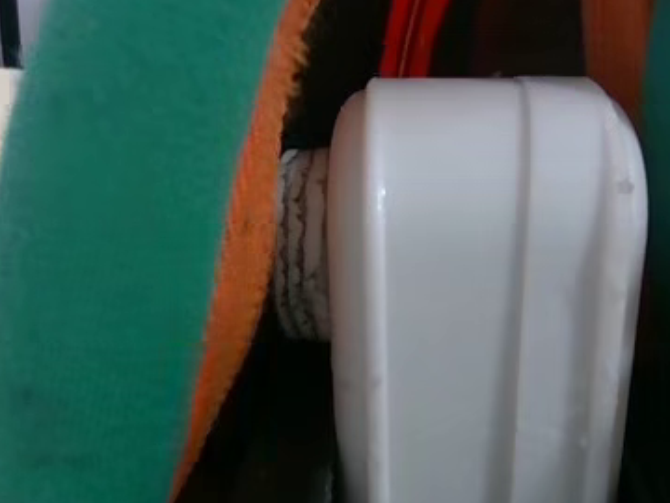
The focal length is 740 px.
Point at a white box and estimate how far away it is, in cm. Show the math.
Pixel: (490, 427)
Edges: (335, 419), (624, 419)
Span in pixels = 624 - 335 = 289 px
Actual span: about 2.5 cm
Distance = focal length * actual span / span in pixels = 740 * 2.5 / 289 = 6.4 cm
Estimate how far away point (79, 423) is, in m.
0.06
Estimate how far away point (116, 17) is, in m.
0.05
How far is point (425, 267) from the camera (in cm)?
6.0
